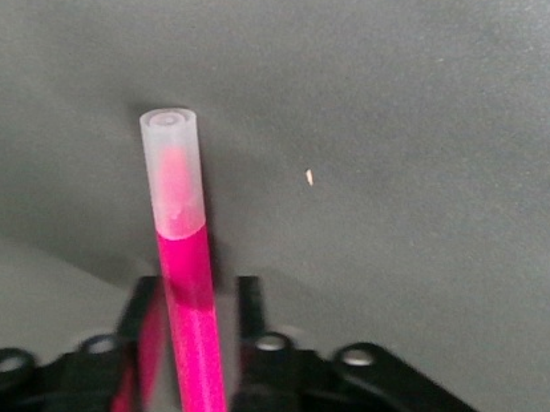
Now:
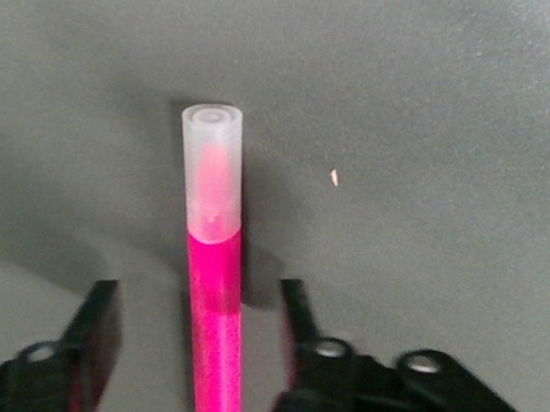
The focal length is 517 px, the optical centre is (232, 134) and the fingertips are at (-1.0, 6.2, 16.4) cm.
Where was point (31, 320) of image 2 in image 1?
[19, 313]
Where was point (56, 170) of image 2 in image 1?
[47, 172]
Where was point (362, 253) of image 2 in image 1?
[337, 248]
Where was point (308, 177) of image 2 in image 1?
[285, 177]
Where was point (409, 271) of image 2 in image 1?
[383, 266]
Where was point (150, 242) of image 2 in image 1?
[135, 237]
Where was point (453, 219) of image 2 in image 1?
[423, 216]
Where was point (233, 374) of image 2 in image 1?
[214, 363]
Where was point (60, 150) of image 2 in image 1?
[50, 154]
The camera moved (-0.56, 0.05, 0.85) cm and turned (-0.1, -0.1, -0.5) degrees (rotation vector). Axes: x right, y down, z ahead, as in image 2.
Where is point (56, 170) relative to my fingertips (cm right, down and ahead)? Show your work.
Same point in image 1: (47, 172)
Lens distortion: small
With the camera's turn undone = (47, 172) rotated by (0.1, 0.1, 0.5) degrees = (48, 169)
Disparity in x = 48 - 56 = -8 px, too small to triangulate
Estimated depth ~ 15.1 cm
Right of the camera = (x - centre x) * depth / focal length = (56 - 232) * 15.1 / 517 = -5.1 cm
Down from the camera = (y - centre y) * depth / focal length = (170 - 134) * 15.1 / 517 = 1.1 cm
Offset = (right, down, depth) - fingertips = (-5.1, 1.1, 15.1) - (-1.0, 6.2, 16.4) = (-4.1, -5.1, -1.3) cm
Would closing now pinch that exact spot? no
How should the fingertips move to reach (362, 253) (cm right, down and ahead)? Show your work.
Same point in image 1: (337, 248)
Lens distortion: small
With the camera's turn undone = (337, 248) rotated by (0.1, 0.1, 0.5) degrees = (337, 248)
Disparity in x = 337 - 362 = -25 px
Pixels from centre = 337 - 232 = 105 px
Depth = (focal length * move right - pixels from centre * move ahead) / disparity = (517 * (-0.56) - 105 * 0.85) / (-25) = (-289.52 - 89.25) / (-25) = -378.77 / (-25) = 15.2 cm
Right of the camera = (x - centre x) * depth / focal length = (362 - 232) * 15.2 / 517 = 3.8 cm
Down from the camera = (y - centre y) * depth / focal length = (253 - 134) * 15.2 / 517 = 3.5 cm
Offset = (right, down, depth) - fingertips = (3.8, 3.5, 15.2) - (-1.0, 6.2, 16.4) = (4.8, -2.7, -1.2) cm
Would closing now pinch that exact spot? no
